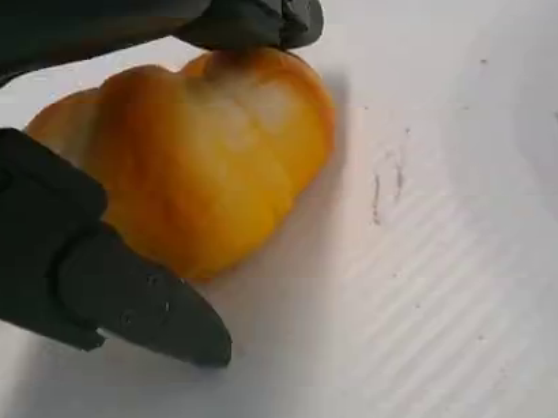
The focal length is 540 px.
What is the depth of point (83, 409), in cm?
14.7
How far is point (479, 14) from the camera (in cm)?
21.9
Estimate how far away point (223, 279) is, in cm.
16.4
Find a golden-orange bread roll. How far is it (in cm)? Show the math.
Location: (202, 153)
Opposite edges: (139, 67), (280, 223)
Size in pixels = √((280 − 139)² + (223 − 67)²) = 210 px
Real size ≈ 5.7 cm
Distance from the camera = focal length × real size / size in pixels = 540 × 5.7 / 210 = 14.7 cm
